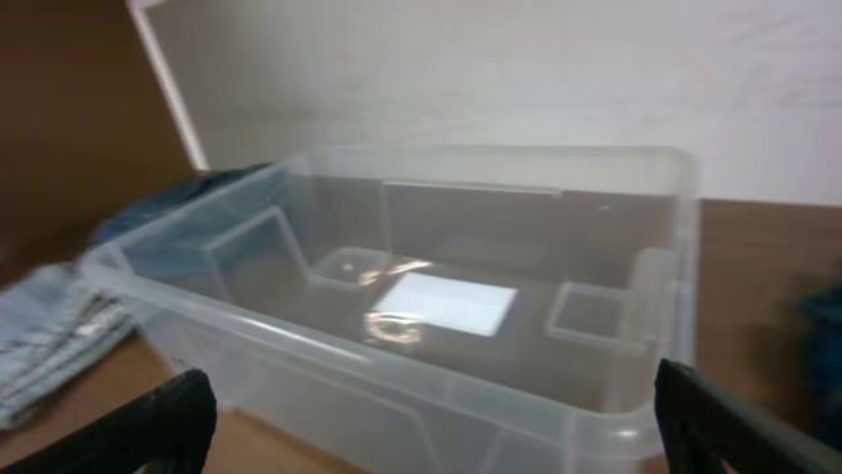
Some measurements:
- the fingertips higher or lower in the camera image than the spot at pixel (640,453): higher
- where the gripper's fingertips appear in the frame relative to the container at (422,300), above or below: below
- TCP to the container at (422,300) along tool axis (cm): 29.0
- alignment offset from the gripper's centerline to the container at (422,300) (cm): right by 0.4 / down by 16.6
